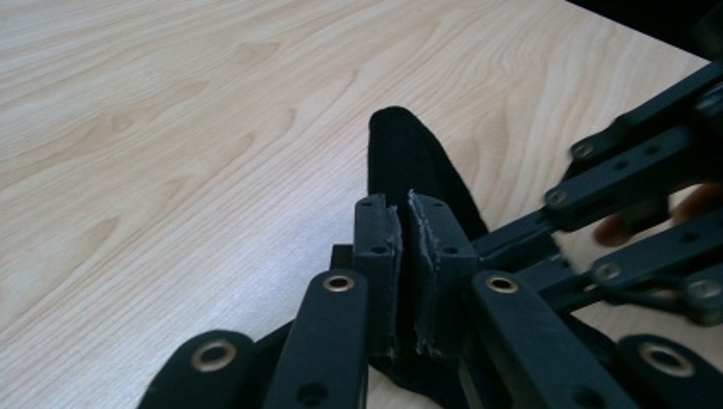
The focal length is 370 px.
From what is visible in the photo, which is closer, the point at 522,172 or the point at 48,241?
the point at 48,241

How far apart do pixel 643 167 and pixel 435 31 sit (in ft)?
0.797

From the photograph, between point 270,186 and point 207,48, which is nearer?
point 270,186

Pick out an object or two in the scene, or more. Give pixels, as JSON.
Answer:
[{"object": "cloth", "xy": [411, 157]}]

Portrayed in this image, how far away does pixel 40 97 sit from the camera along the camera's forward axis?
0.705 feet

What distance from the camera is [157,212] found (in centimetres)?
18.0

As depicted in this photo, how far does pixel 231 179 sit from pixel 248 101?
0.216 ft

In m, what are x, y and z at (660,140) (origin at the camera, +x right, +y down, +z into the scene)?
(0.102, -0.022, 0.125)

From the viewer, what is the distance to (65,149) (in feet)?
0.641

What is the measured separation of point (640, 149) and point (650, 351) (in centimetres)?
9.9

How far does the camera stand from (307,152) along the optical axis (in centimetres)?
21.6

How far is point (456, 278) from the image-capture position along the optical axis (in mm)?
73

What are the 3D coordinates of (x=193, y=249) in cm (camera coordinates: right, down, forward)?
(-7.8, 2.1, 17.1)

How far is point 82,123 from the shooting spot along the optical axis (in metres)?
0.207

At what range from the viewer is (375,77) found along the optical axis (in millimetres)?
269

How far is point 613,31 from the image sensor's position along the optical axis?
1.202 ft

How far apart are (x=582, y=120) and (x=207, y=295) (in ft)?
0.895
